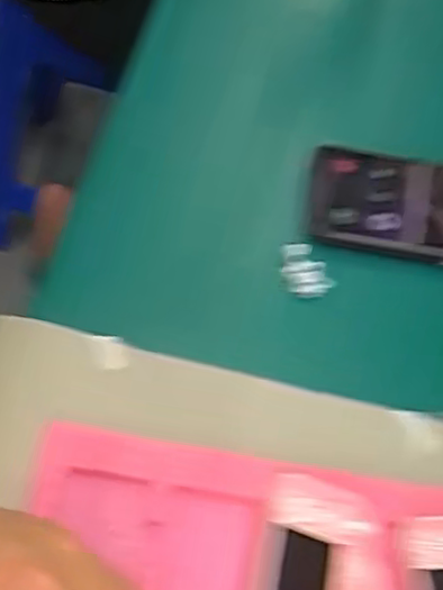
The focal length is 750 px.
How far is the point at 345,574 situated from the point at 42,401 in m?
0.179

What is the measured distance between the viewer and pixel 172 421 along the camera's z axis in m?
0.400

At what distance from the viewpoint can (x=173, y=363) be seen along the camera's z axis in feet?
1.349

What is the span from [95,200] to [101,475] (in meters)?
1.005

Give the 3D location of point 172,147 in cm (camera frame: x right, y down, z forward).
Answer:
(-7.9, -22.7, 124.7)

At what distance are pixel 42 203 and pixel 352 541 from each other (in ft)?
3.289

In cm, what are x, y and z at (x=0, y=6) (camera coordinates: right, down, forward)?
(-33.9, -43.2, 122.5)

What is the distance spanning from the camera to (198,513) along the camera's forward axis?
352mm

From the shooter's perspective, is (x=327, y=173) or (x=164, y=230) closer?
(x=327, y=173)

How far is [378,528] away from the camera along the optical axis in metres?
0.352

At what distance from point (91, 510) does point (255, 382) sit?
0.382ft

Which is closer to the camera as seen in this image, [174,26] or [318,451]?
[318,451]

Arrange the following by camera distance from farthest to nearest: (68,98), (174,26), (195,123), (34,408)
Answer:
1. (68,98)
2. (195,123)
3. (174,26)
4. (34,408)

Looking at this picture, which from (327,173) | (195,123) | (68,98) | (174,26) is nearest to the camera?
(327,173)

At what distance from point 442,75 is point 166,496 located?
2.614 ft

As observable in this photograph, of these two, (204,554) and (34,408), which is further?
(34,408)

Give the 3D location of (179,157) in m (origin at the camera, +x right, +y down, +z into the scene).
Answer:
(-0.068, -0.211, 1.245)

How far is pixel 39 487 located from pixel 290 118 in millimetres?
887

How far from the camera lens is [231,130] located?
1202 mm

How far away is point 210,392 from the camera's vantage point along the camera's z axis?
1.328 feet

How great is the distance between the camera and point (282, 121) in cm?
115.2

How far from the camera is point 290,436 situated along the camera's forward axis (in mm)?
402

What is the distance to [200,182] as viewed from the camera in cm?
124.7
